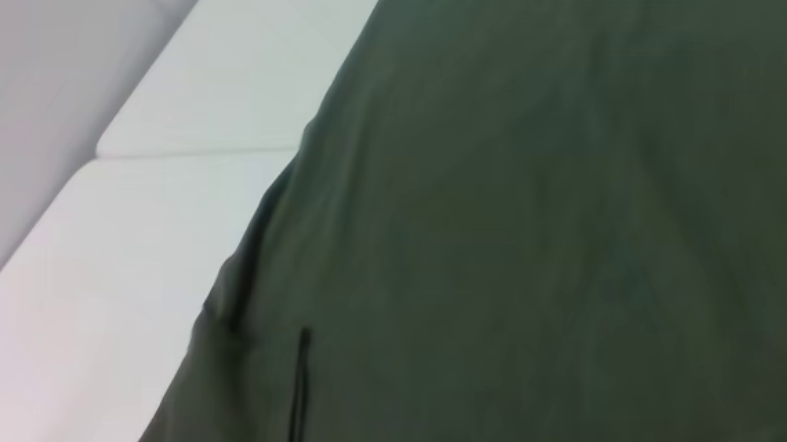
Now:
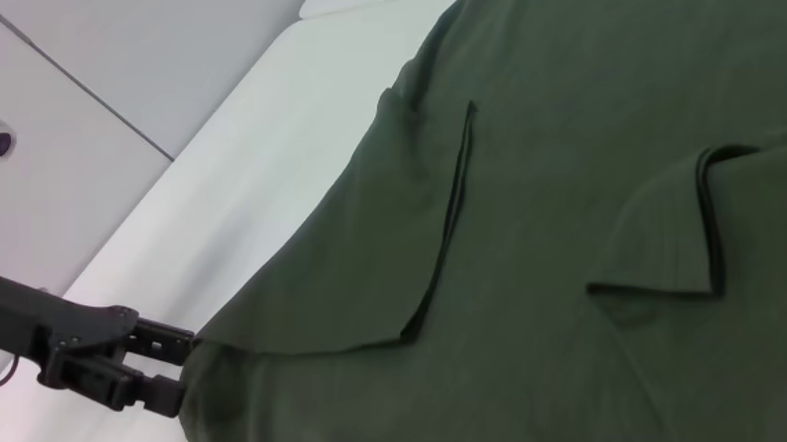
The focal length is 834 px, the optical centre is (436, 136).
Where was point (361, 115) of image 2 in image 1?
[172, 315]
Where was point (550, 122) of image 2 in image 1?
[399, 377]
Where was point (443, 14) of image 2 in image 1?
[267, 192]
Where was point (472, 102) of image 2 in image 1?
[306, 330]
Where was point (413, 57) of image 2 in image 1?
[233, 253]
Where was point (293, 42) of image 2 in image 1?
[88, 189]
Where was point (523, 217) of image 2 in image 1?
out of view
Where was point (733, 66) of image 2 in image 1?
[603, 338]
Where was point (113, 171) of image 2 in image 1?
out of view
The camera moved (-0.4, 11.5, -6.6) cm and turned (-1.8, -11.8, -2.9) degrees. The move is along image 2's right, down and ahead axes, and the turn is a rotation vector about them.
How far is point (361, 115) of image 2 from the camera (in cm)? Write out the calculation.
Match in image 1: (172, 315)
Lens distortion: small
With the camera's turn undone = (172, 315) rotated by (1.8, 11.8, 2.9) degrees = (345, 272)
Disparity in y = 272 - 115 = 157 px
Pixels from centre = 272 - 136 = 136 px
Depth = (focal length · move down - pixels from centre · move ahead) / disparity = (834 · 11.5 - 136 · (-6.6)) / 157 = (9591 - (-897.6)) / 157 = 10488.6 / 157 = 66.8 cm
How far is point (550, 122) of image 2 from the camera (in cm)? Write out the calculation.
Match in image 1: (399, 377)
Lens distortion: small
With the camera's turn undone = (399, 377) rotated by (1.8, 11.8, 2.9) degrees = (560, 353)
Disparity in y = 353 - 122 = 231 px
Pixels from centre = 353 - 136 = 217 px
Depth = (focal length · move down - pixels from centre · move ahead) / disparity = (834 · 11.5 - 217 · (-6.6)) / 231 = (9591 - (-1432.2)) / 231 = 11023.2 / 231 = 47.7 cm
